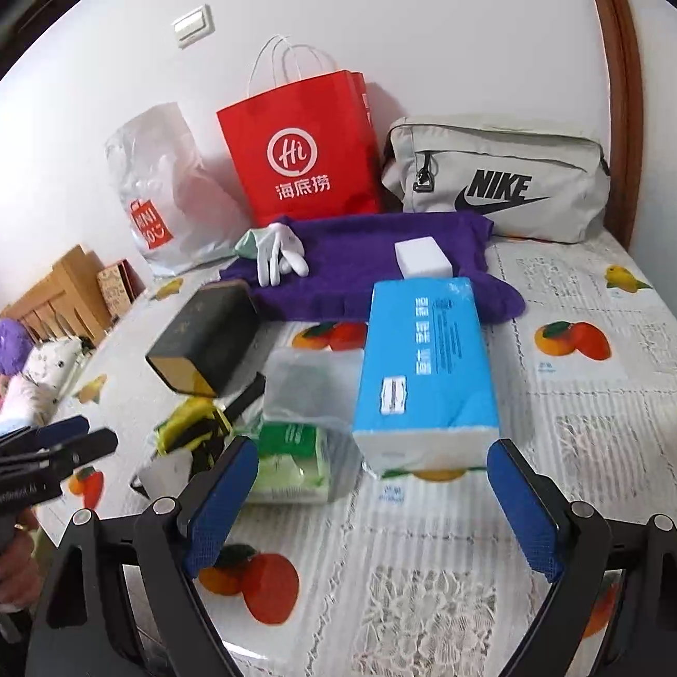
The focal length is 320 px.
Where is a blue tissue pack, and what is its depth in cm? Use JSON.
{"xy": [427, 412], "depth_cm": 18.1}
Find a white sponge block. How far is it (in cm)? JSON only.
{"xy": [422, 257], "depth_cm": 35.0}
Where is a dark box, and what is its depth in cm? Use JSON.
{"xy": [202, 346], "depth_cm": 27.0}
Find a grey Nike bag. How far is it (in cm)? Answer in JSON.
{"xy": [540, 182], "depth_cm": 35.8}
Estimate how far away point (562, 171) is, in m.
0.34
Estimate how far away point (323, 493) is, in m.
0.19
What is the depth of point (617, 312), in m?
0.28
